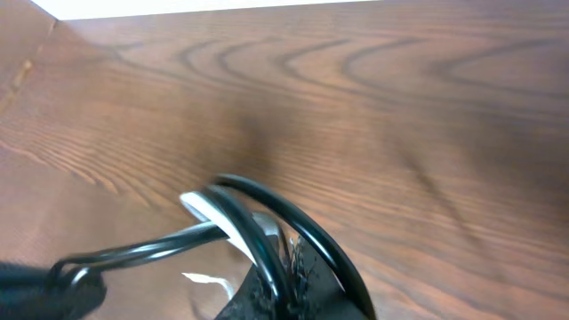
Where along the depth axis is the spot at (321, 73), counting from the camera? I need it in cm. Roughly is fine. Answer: 38 cm
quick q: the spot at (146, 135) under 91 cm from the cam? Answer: yes
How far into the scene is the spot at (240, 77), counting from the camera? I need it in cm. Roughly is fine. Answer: 43 cm
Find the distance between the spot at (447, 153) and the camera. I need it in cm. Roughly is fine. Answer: 29 cm
